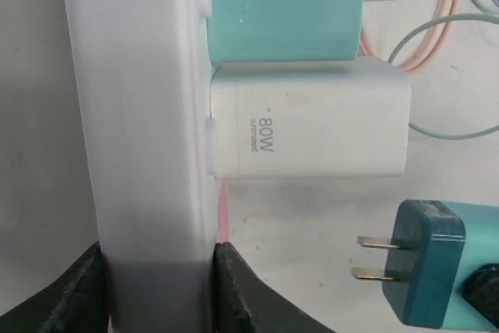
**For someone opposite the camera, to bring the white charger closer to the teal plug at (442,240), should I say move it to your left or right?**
left

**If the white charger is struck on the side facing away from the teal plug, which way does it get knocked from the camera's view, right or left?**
right

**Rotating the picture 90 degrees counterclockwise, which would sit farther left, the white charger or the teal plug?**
the white charger

